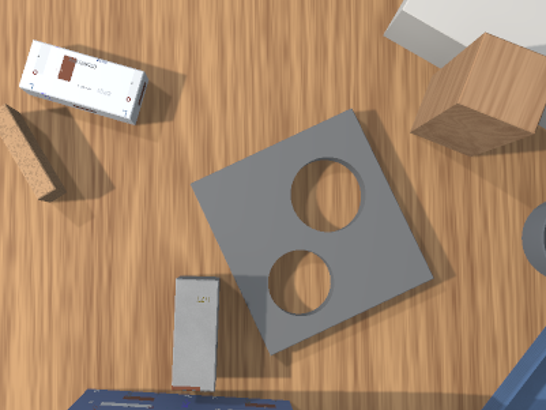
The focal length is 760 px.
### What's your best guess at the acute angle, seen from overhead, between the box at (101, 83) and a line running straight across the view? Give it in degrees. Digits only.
16

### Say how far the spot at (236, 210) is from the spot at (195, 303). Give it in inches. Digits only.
2.9

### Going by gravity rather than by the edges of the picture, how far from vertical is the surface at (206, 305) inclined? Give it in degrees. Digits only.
90

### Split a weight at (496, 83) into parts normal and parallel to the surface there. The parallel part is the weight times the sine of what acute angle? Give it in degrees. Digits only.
0

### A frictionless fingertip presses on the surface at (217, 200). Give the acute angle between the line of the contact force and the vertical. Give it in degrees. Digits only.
0

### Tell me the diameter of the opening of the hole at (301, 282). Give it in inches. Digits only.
1.8

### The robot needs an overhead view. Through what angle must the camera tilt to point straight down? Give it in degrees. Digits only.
4

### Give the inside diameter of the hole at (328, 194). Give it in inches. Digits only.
2.0

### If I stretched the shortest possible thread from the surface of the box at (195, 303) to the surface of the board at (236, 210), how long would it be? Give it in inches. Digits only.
0.4

